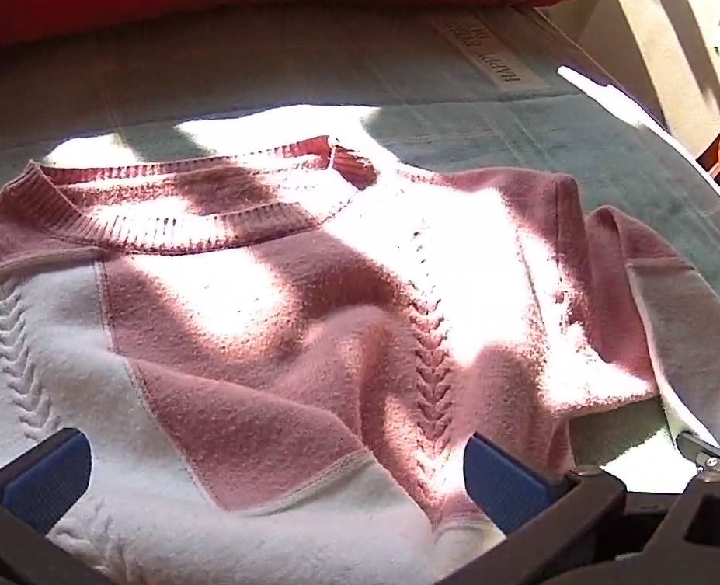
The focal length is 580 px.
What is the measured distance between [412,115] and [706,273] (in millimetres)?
302

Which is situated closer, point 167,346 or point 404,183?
point 167,346

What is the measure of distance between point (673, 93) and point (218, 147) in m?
1.580

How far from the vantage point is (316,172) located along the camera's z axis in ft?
1.258

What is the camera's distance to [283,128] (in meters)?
0.417

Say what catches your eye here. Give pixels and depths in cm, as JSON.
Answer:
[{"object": "bed", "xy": [286, 85], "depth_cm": 45.4}, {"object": "sweater", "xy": [208, 318], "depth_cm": 30.0}]

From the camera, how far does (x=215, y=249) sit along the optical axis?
32.5cm

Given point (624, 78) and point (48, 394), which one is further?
point (624, 78)

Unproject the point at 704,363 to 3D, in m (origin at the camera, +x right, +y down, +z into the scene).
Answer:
(0.249, 0.049, 0.360)

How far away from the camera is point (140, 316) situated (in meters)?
0.292

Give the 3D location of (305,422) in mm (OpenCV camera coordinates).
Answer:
(-21, 51, 223)

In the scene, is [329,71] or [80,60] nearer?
[80,60]

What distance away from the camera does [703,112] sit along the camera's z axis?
1396 mm

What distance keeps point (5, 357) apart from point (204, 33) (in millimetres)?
354

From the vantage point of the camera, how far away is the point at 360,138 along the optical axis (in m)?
0.432

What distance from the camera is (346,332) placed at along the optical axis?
0.976 ft

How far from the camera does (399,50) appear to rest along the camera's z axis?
0.544 metres

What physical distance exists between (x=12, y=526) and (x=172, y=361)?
0.713 ft
